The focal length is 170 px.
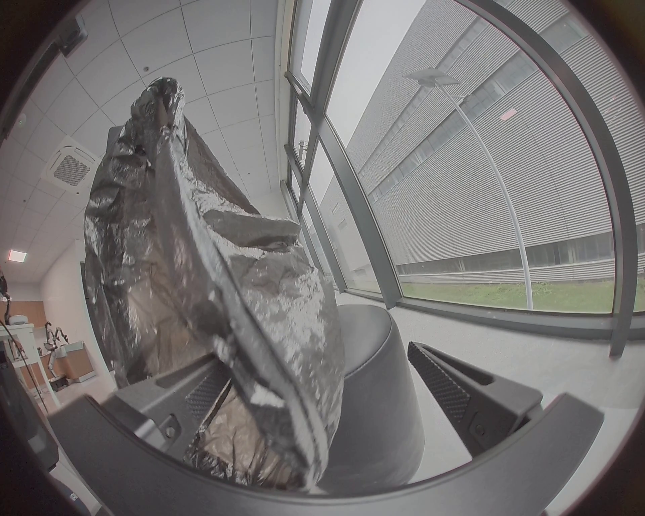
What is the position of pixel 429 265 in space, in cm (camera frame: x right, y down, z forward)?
(69.4, 3.8, 102.7)

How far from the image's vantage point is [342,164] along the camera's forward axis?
1401mm

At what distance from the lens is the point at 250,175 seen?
3.40 metres

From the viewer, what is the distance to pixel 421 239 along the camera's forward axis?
1023 millimetres

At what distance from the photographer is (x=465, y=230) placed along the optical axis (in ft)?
2.32

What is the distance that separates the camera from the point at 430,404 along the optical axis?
1.378ft

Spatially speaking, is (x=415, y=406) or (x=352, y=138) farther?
(x=352, y=138)

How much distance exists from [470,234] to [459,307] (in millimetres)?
432

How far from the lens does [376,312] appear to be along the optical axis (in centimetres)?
32.6

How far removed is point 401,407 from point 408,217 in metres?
1.09

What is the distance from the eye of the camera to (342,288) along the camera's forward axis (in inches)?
115.53

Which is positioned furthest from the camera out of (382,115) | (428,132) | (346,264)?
(346,264)

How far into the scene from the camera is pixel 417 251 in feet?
3.59

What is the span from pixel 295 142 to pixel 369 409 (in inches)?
130.24

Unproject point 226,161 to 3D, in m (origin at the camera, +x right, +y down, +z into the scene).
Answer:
(-1.781, -1.799, 2.697)

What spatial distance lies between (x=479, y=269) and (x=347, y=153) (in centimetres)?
135.9

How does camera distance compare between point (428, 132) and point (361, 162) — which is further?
point (361, 162)

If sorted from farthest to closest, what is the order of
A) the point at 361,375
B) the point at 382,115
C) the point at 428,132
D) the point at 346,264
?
the point at 346,264
the point at 382,115
the point at 428,132
the point at 361,375

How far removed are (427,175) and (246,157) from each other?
10.444ft

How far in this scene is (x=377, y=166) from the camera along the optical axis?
113.4 cm

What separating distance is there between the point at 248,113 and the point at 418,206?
2.60m

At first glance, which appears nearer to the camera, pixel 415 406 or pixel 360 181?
pixel 415 406

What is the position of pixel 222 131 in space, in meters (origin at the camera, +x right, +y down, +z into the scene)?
(-1.528, -1.928, 2.033)
